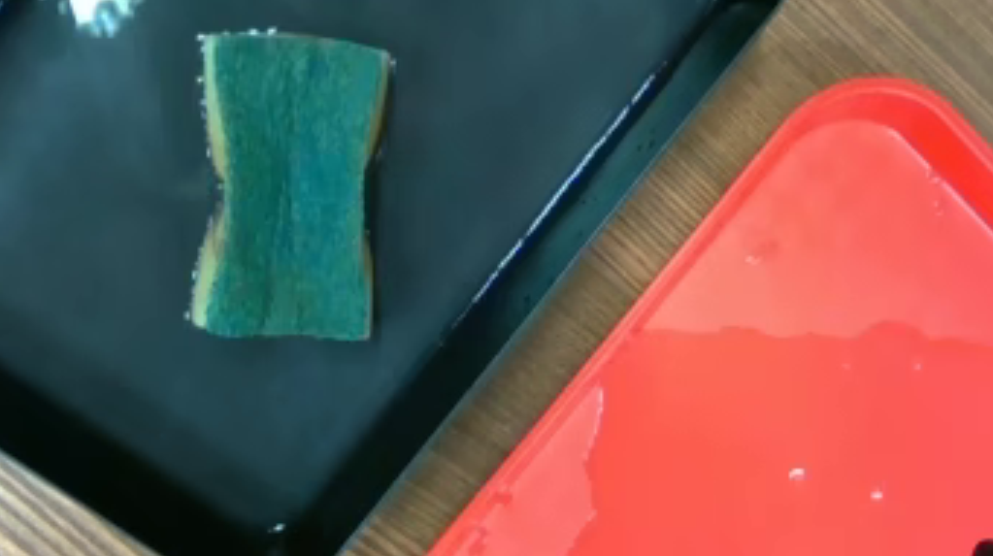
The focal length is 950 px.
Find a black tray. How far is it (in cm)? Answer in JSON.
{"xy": [254, 452], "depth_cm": 31.6}
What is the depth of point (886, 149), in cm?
34.5
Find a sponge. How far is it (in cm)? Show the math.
Pixel: (289, 184)
Edges: (284, 336), (297, 36)
Size in pixels = sqrt((297 - 284)^2 + (336 - 36)^2) = 300 px
Actual size ≈ 9.0 cm
Depth = focal length * actual size / size in pixels = 950 * 9.0 / 300 = 28.5 cm
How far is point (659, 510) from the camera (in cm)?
34.9
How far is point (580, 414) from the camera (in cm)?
33.8
